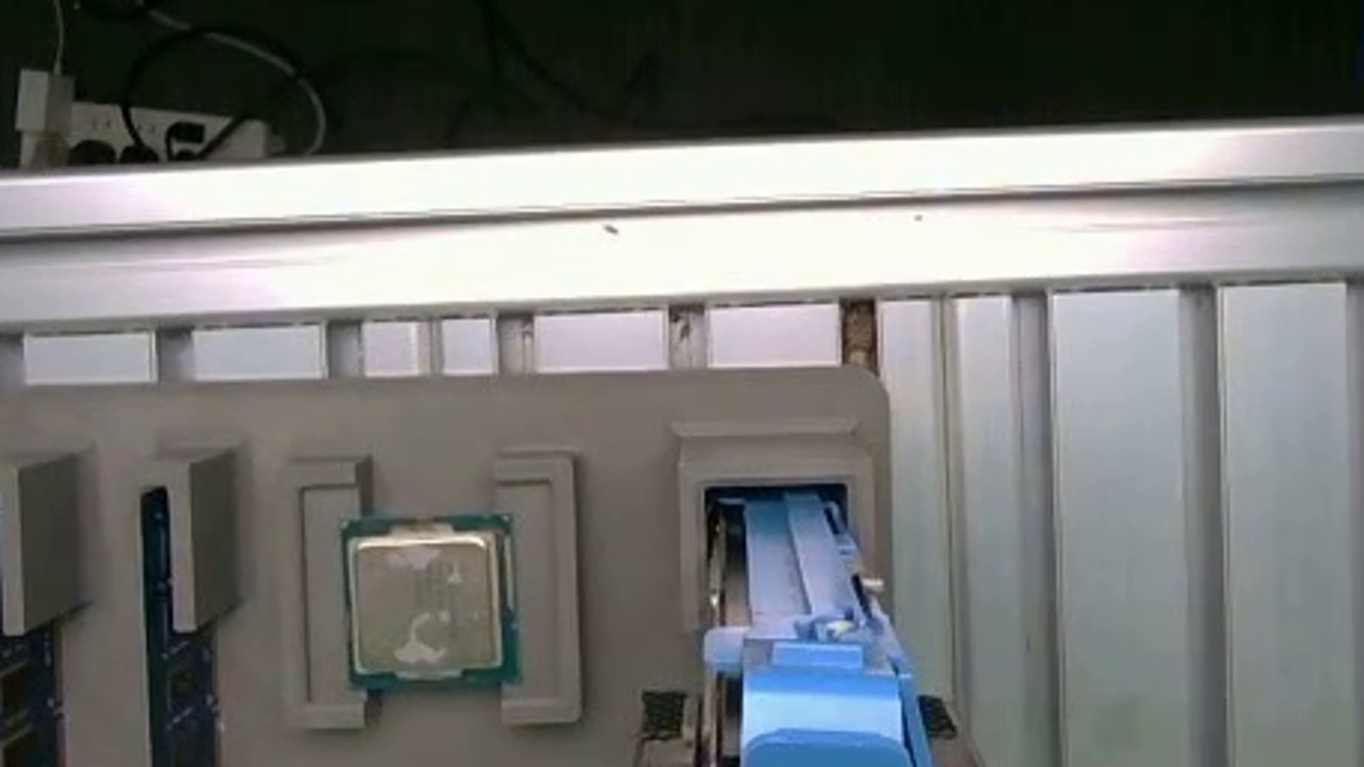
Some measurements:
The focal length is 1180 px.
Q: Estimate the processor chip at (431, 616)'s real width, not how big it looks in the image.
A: 1.3in
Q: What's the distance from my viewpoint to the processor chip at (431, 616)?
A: 10.0in
